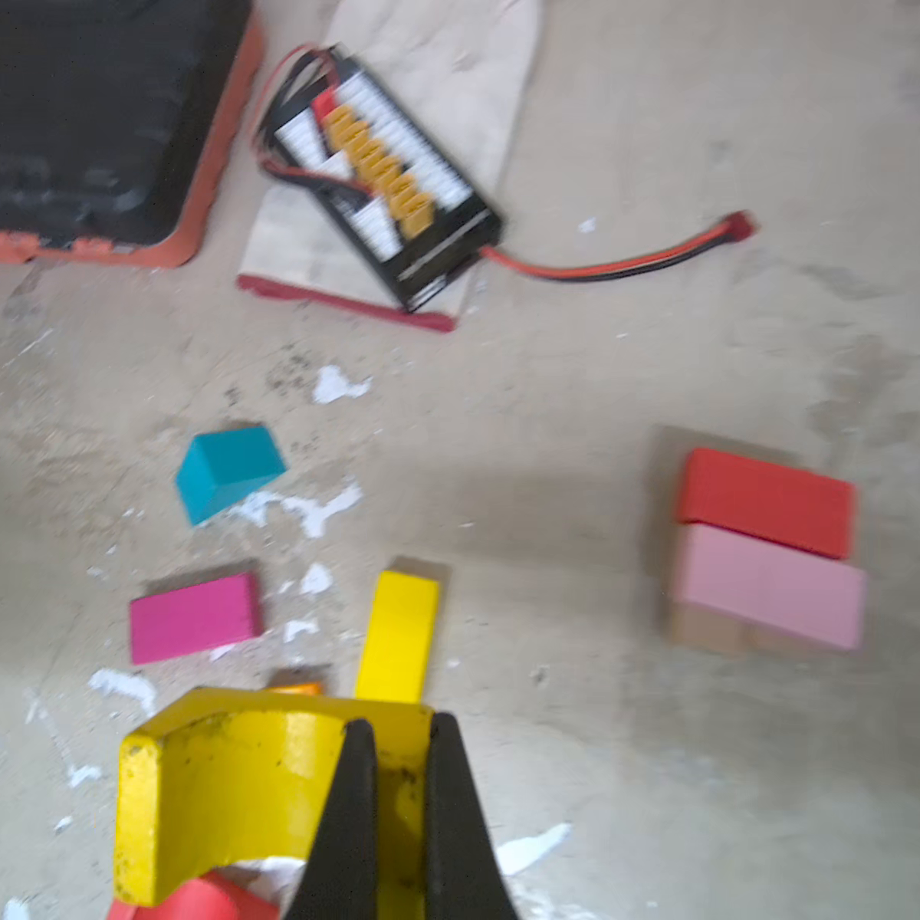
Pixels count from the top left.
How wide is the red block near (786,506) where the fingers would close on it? 0.030 m
